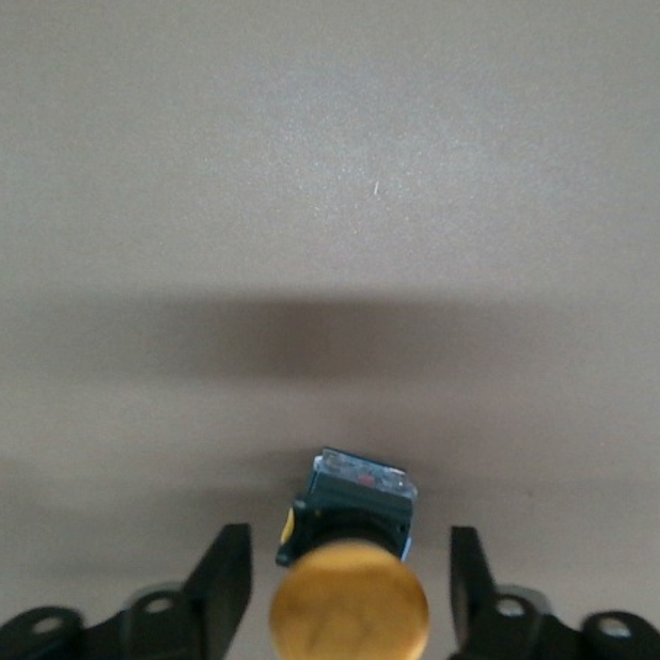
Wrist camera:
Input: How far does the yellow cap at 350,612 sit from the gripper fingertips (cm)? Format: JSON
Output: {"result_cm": 3.2}
